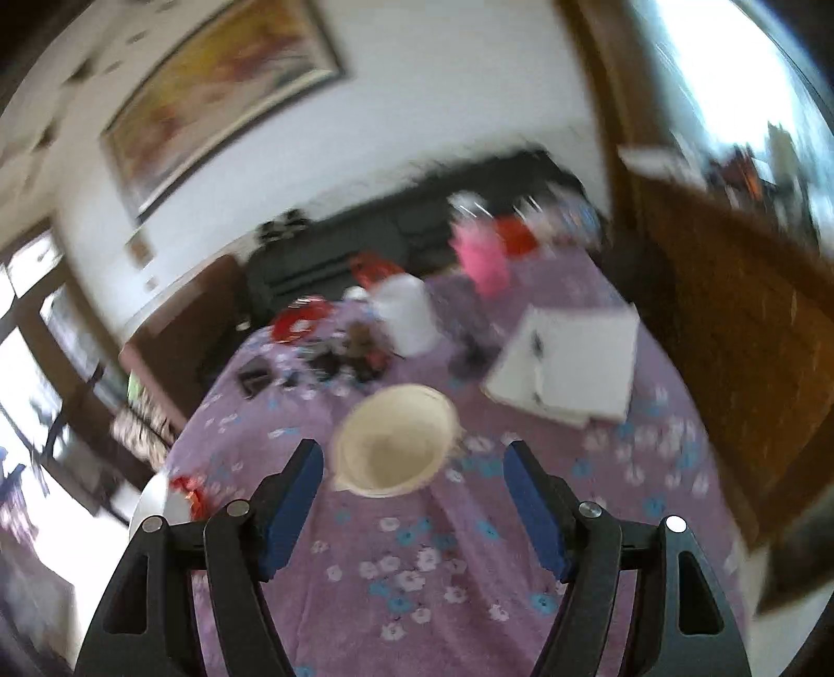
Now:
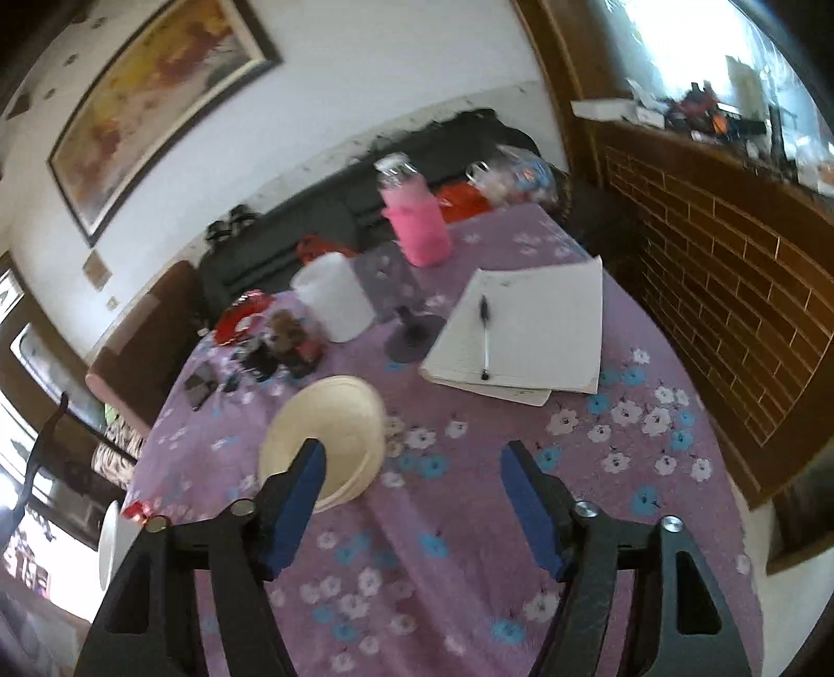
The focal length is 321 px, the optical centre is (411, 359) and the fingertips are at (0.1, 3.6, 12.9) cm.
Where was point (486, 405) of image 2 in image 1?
[535, 422]
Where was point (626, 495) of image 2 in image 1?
[640, 501]
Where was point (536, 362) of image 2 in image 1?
[578, 391]
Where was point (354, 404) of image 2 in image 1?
[429, 412]
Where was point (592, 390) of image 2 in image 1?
[622, 418]
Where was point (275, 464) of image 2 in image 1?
[348, 455]
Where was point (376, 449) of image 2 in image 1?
[442, 451]
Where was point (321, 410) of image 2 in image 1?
[399, 414]
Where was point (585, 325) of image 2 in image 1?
[620, 365]
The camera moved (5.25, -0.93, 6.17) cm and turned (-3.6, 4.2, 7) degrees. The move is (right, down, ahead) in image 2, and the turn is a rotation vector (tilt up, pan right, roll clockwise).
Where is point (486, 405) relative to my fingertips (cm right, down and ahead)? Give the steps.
Match in image 1: (535, 422)
Lens distortion: too large to triangulate
Estimated depth ~ 29.5 cm
Right of the camera ~ 7.0 cm
Down from the camera ~ 4.4 cm
From the fingertips = (right, down, depth) - fingertips = (7.0, 4.4, 29.5) - (0.1, 3.6, 12.9) = (6.9, 0.8, 16.6) cm
Between the fingers? no
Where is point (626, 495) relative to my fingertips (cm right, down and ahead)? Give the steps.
Match in image 1: (640, 501)
Lens distortion: too large to triangulate
Estimated depth ~ 18.4 cm
Right of the camera ~ 16.1 cm
Down from the camera ~ 10.2 cm
From the fingertips = (right, down, depth) - fingertips = (16.1, 10.2, 18.4) - (0.1, 3.6, 12.9) = (16.0, 6.6, 5.5) cm
Between the fingers? no
